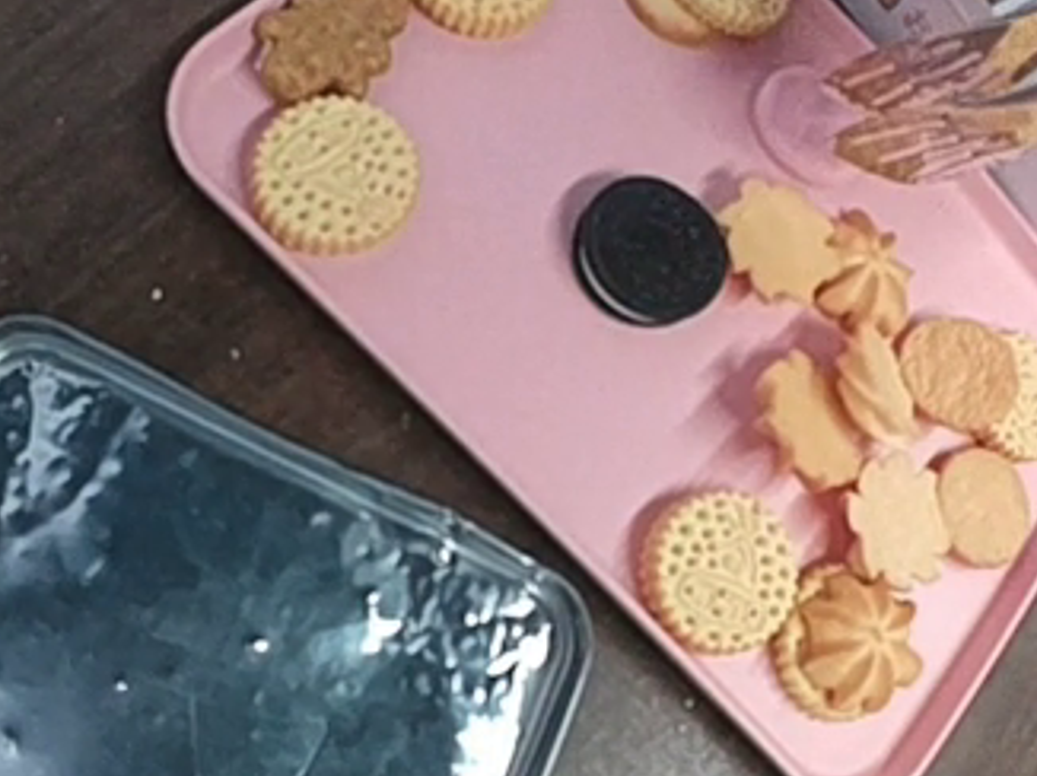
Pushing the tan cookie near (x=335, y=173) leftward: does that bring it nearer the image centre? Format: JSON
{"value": "no"}

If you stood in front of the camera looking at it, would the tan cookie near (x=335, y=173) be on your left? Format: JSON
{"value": "no"}

